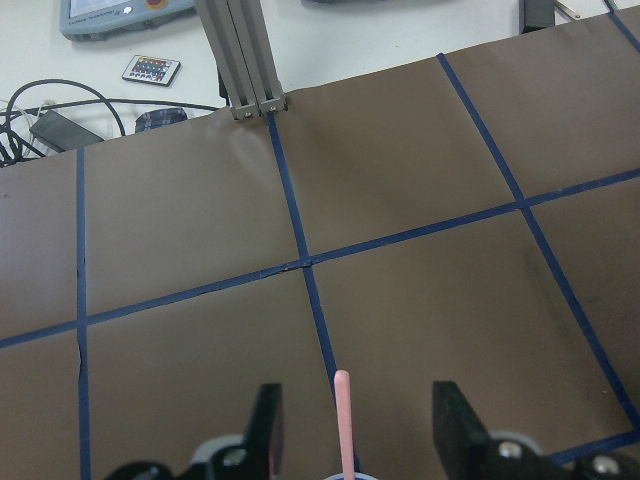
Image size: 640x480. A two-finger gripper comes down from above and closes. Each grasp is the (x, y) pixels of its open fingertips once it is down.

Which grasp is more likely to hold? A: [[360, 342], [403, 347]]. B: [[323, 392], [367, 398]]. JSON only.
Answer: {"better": "B", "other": "misses"}

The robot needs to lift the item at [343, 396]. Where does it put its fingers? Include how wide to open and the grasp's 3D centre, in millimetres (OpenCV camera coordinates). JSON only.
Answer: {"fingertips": [[320, 416], [369, 415]], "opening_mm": 29, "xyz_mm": [14, 104, 274]}

